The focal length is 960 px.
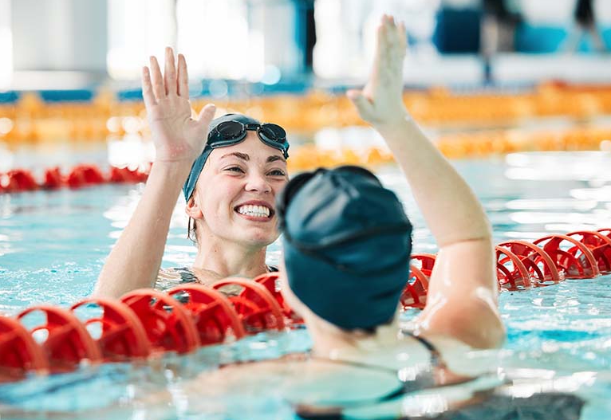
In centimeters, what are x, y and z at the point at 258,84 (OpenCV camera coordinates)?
(-102, -275, 2102)

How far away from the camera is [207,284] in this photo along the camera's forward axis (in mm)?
3467

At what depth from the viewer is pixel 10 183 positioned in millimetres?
8012

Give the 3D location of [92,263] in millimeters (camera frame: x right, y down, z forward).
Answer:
(-1130, 284, 5111)

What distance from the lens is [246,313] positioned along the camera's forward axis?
10.00 feet

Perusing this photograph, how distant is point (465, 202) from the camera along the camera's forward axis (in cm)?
229

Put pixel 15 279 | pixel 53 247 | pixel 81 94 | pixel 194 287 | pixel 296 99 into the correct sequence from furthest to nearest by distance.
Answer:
pixel 296 99, pixel 81 94, pixel 53 247, pixel 15 279, pixel 194 287

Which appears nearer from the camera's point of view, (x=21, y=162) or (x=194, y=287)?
(x=194, y=287)

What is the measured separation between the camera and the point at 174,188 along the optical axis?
3.06 meters

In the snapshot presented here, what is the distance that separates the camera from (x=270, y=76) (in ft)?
93.0

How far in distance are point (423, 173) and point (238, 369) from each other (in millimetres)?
673

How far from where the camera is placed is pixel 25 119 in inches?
540

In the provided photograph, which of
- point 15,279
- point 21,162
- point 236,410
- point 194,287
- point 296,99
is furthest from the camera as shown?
point 296,99

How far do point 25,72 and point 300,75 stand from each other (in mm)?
12234

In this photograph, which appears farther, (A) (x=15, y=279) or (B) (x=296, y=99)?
(B) (x=296, y=99)

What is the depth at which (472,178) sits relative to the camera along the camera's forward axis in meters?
9.07

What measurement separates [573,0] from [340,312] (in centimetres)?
2673

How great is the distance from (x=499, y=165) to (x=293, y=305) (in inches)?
332

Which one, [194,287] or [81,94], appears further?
[81,94]

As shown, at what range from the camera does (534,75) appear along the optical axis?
83.5 ft

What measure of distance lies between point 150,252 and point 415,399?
1.18m

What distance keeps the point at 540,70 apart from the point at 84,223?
20837mm

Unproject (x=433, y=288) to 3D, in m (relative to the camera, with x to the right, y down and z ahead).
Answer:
(0.32, 0.20, 2.43)
